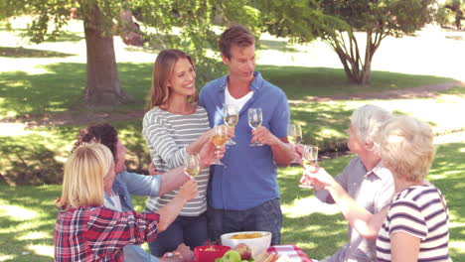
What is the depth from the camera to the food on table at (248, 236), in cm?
405.1
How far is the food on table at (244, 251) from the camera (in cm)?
380.9
